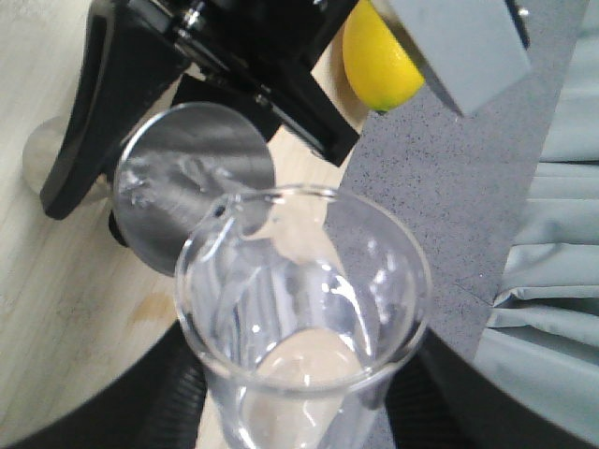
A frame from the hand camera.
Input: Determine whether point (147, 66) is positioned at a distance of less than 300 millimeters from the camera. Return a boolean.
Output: true
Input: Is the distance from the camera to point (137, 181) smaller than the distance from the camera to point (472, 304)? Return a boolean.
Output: true
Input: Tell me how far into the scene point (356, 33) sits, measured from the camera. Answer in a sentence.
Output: Measured from the camera, point (356, 33) is 308 millimeters away.
